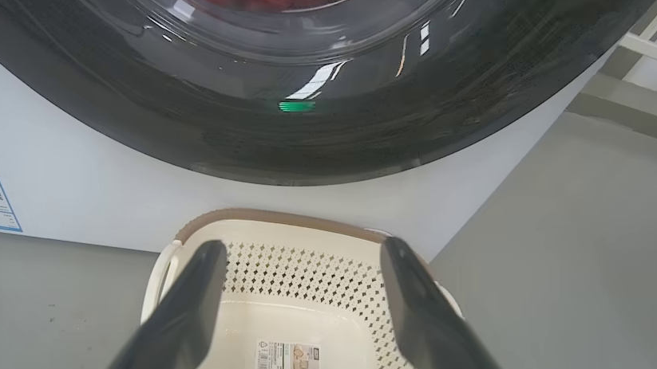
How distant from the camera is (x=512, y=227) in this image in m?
0.800

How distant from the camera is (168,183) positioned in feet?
1.308

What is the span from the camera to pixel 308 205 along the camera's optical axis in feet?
1.435

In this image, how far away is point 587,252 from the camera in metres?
0.822

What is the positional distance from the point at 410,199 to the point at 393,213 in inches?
1.14

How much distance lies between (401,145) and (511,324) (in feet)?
1.484

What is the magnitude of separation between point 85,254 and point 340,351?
357 millimetres

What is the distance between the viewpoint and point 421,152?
1.099 ft

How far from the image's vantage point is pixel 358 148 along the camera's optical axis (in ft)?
1.078

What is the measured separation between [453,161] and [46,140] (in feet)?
1.304

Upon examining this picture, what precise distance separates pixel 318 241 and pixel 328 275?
0.204 feet

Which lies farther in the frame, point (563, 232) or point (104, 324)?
point (563, 232)

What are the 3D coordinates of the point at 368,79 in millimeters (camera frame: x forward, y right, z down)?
(305, 30, -79)

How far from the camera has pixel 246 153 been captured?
325mm

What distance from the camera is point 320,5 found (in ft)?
1.207

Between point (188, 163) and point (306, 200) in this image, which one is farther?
point (306, 200)

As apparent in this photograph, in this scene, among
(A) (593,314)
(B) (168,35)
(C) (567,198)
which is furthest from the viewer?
(C) (567,198)

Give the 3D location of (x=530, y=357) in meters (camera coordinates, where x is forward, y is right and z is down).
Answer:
(0.583, 0.308, 0.264)

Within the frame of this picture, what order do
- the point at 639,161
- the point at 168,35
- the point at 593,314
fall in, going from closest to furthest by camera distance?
1. the point at 168,35
2. the point at 593,314
3. the point at 639,161

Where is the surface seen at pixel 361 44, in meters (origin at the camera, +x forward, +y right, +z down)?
(0.329, 0.027, -0.114)

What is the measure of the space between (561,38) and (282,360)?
422 millimetres

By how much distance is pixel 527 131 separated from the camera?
0.388 metres

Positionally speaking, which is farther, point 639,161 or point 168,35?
point 639,161
